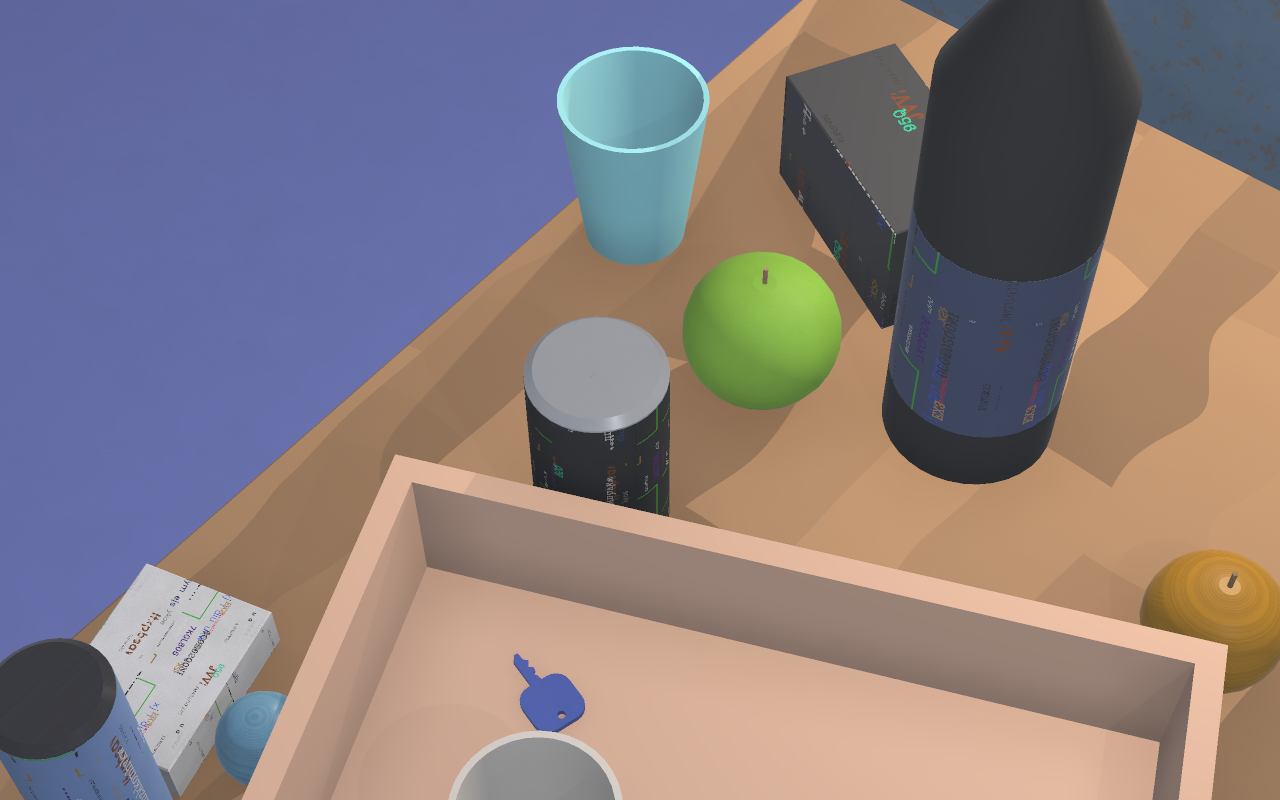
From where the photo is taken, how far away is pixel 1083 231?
2.686 feet

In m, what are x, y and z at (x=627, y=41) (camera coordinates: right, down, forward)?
(-0.017, -0.481, 2.549)

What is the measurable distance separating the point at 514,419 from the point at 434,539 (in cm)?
10.4

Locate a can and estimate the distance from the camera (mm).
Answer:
(600, 413), 834 mm

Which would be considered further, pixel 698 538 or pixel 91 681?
pixel 698 538

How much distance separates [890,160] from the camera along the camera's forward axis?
3.251 feet

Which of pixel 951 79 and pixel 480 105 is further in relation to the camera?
pixel 480 105

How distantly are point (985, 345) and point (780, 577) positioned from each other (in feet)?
0.472

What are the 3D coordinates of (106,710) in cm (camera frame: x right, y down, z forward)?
(-20.7, 12.0, 73.7)

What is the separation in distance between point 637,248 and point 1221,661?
0.389 m

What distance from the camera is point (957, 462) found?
3.101 ft

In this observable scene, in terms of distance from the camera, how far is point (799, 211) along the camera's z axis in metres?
1.073

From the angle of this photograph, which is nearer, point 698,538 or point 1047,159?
point 1047,159

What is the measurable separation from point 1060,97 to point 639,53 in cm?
30.8

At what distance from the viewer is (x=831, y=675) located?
2.915 feet

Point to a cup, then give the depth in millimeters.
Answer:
(633, 114), 1041 millimeters

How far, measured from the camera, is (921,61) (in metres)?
1.148

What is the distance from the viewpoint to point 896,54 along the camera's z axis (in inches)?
40.96

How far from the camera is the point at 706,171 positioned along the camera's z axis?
1093mm
